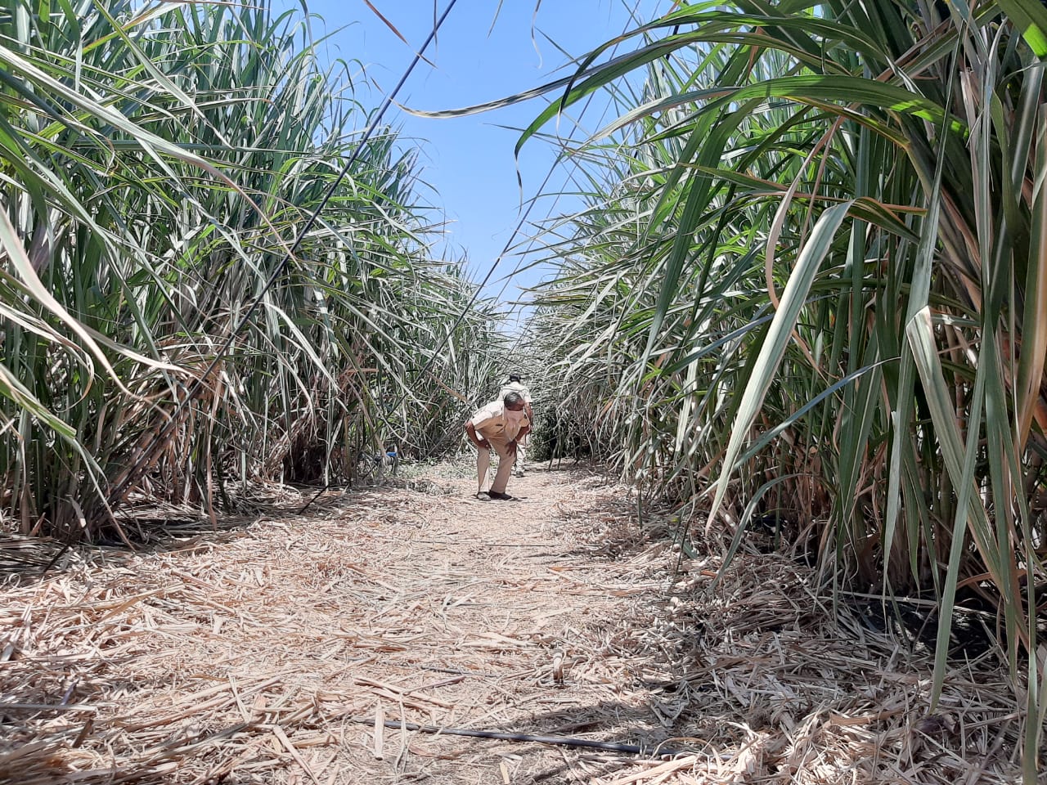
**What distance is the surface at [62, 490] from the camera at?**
Roughly 13.2 feet

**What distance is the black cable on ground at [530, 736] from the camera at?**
Roughly 9.6 feet

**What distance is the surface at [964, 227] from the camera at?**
Roughly 7.7 feet

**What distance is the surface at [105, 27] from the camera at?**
Roughly 13.6 feet

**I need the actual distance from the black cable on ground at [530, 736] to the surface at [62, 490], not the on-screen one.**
Roughly 8.6 feet

